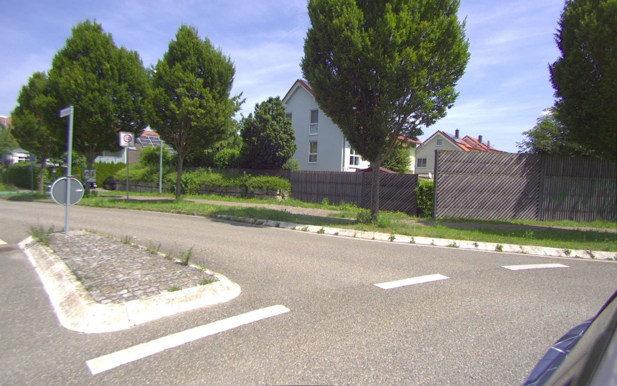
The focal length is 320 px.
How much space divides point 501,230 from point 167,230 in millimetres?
9851

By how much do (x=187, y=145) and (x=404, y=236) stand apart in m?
11.5

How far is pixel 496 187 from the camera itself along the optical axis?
13899 mm

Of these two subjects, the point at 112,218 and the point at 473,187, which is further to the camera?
the point at 473,187

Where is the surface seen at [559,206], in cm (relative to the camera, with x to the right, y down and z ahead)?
(1143, 73, 1427)

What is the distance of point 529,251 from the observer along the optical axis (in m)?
7.63

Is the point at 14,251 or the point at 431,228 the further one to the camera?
the point at 431,228

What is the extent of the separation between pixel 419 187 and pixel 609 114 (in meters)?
8.48

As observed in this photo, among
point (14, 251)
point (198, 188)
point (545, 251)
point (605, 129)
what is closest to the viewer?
point (14, 251)

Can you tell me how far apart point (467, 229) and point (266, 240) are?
610cm

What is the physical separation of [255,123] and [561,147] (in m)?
15.6

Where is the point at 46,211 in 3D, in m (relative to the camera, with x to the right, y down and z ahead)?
(-10.34, 0.85, 12.79)

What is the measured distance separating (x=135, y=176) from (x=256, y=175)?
11617 millimetres

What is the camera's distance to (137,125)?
65.6ft

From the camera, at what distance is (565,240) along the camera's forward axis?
8517mm

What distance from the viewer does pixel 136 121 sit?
18812 millimetres

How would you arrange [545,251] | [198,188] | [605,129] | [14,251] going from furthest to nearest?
[198,188] > [605,129] > [545,251] > [14,251]

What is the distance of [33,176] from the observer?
32.1m

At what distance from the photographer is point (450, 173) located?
1359 cm

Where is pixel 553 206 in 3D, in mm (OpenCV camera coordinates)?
(11107, 717, 14245)

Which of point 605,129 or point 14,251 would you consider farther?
point 605,129

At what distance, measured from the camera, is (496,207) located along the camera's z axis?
1396 cm

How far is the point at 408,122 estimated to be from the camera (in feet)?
31.3
